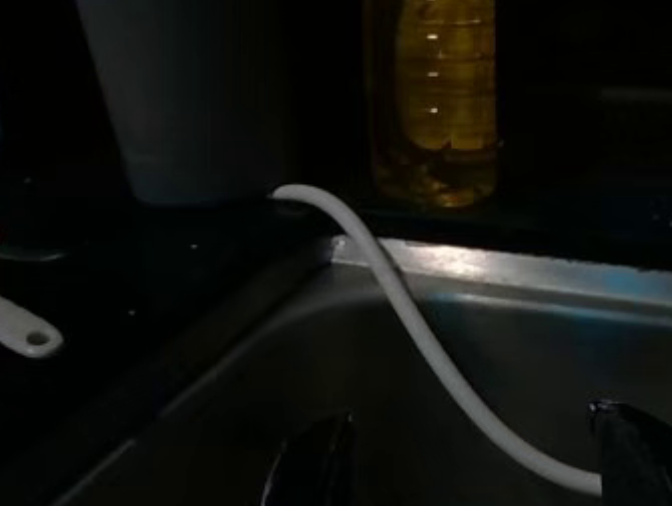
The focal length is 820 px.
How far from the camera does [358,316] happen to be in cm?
44.6

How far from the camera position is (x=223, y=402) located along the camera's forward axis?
15.67 inches

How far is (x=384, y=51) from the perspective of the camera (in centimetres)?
47.6

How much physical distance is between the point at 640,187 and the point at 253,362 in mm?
242

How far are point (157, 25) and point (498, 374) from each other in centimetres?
26.5

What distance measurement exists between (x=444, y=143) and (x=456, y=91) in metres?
0.03

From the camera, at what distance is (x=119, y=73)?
481 mm

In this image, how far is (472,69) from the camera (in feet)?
1.48

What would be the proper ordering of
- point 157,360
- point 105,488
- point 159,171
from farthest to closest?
point 159,171 → point 157,360 → point 105,488

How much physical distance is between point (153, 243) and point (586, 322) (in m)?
0.24

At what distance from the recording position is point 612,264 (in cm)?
41.4

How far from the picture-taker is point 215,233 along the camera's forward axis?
0.47 meters

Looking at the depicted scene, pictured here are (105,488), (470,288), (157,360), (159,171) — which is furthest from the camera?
(159,171)

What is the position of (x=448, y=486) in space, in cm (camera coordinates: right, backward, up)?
(6.5, -46.1, -13.6)

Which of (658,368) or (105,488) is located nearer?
(105,488)

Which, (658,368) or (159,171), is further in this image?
(159,171)

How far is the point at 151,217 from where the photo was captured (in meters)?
0.50

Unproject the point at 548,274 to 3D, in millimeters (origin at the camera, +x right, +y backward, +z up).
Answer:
(112, -421, -11)

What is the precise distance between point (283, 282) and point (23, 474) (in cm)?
18.1

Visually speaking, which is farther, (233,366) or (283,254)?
(283,254)

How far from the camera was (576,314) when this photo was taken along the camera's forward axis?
16.13 inches

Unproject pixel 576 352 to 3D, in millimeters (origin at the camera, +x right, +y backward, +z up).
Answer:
(126, -414, -51)

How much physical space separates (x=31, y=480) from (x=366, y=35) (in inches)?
11.79
